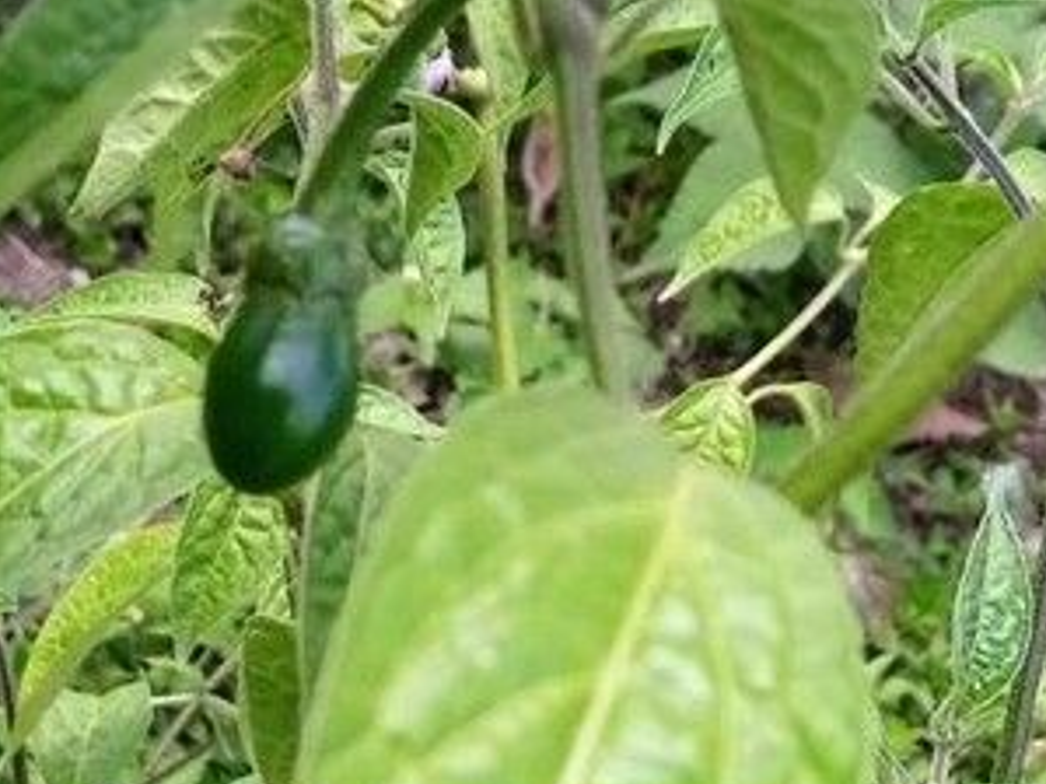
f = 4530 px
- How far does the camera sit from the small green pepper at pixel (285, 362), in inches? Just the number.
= 14.7
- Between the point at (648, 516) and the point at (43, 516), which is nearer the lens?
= point at (648, 516)
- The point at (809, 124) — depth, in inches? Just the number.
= 15.1
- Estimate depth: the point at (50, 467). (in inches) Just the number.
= 16.2
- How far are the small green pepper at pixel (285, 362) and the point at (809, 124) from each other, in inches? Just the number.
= 2.0
